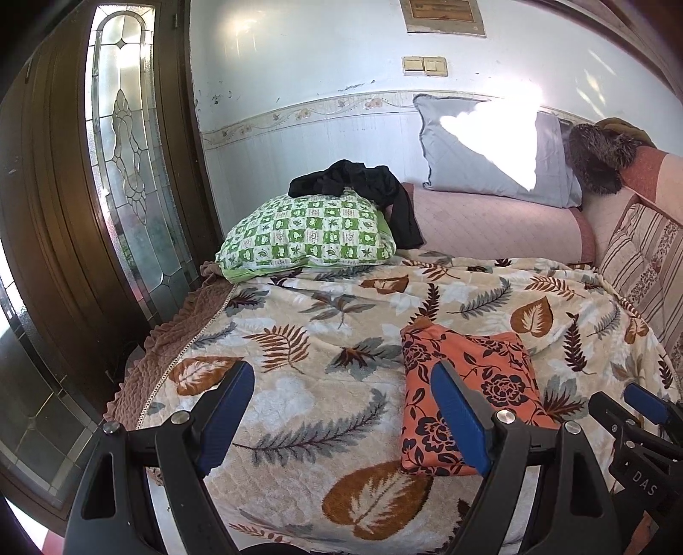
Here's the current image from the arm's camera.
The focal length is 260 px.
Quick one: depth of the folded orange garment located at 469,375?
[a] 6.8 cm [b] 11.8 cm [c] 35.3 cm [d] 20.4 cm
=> [c] 35.3 cm
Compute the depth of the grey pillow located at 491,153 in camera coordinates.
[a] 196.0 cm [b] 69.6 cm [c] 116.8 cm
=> [b] 69.6 cm
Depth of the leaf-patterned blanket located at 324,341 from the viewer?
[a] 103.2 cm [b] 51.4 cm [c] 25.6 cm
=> [b] 51.4 cm
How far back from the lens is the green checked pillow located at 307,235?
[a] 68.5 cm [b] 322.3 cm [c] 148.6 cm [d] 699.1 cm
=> [a] 68.5 cm
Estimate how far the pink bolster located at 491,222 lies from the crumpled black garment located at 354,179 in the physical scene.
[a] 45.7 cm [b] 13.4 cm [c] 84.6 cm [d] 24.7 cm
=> [a] 45.7 cm
